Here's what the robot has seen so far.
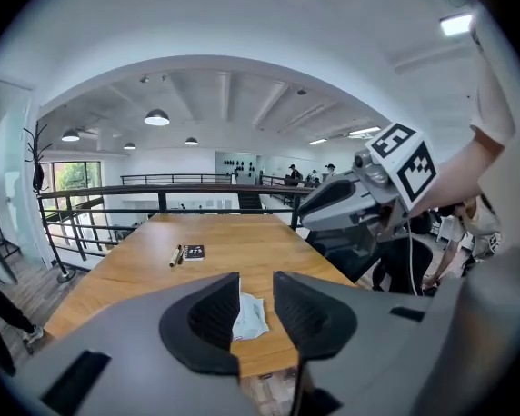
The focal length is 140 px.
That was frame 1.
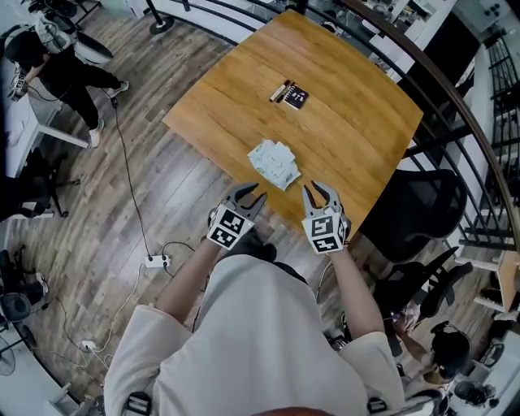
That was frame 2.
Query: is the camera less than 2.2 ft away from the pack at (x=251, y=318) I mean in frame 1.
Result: Yep
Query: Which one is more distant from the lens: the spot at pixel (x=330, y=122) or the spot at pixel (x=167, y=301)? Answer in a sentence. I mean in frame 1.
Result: As for the spot at pixel (x=330, y=122) and the spot at pixel (x=167, y=301), the farther away is the spot at pixel (x=330, y=122).
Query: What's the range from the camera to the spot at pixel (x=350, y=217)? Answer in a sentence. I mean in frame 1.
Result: The estimated depth of the spot at pixel (x=350, y=217) from the camera is 0.5 ft.
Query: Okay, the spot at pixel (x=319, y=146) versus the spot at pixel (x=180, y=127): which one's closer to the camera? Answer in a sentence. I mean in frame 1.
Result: For the spot at pixel (x=319, y=146) versus the spot at pixel (x=180, y=127), closer to the camera is the spot at pixel (x=180, y=127).
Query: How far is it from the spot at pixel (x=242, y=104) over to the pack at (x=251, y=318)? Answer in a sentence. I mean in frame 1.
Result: The 3D distance between the spot at pixel (x=242, y=104) and the pack at (x=251, y=318) comes to 17.1 ft.
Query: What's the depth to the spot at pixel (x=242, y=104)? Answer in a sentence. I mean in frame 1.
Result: Looking through the camera, the spot at pixel (x=242, y=104) is about 12.7 ft away.
